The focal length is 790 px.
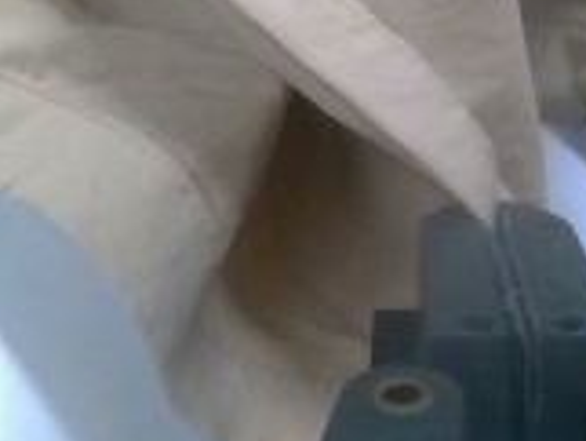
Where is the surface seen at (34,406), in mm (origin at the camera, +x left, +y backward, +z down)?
(49, -162, 36)

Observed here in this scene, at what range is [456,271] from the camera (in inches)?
3.49

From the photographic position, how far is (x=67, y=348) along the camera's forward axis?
169mm

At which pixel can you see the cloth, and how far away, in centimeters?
(456, 136), 11.2 centimeters

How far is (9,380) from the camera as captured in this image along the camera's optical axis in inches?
6.50

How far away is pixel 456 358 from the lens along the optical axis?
76 millimetres

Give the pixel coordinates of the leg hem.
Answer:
[100,147]

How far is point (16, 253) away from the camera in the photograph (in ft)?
0.60

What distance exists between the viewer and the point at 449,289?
0.279ft

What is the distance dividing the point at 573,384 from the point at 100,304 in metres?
0.12

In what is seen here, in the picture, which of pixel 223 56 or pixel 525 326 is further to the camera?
pixel 223 56

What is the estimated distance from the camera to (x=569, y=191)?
0.19 meters

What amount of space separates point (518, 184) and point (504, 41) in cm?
2.4

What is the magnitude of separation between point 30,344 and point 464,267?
0.360ft

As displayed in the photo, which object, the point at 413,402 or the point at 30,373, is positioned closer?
the point at 413,402

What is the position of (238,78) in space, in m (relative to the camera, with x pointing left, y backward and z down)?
(0.008, -0.132, -0.023)

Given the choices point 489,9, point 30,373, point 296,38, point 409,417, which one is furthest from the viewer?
point 30,373

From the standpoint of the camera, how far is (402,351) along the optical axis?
86mm

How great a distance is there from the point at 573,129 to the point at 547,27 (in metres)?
0.03
